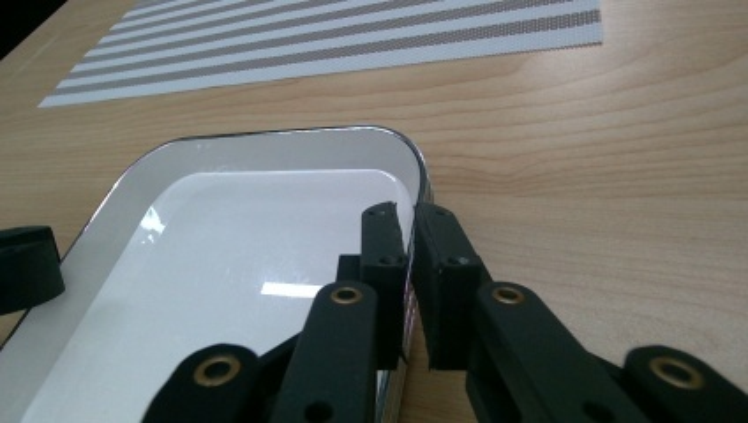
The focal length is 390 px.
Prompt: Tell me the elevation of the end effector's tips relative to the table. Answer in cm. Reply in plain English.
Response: The tool tip's height over the table is 3cm.

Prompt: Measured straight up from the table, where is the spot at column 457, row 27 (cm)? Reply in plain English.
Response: Relative to the table, the height of the spot at column 457, row 27 is 0cm.

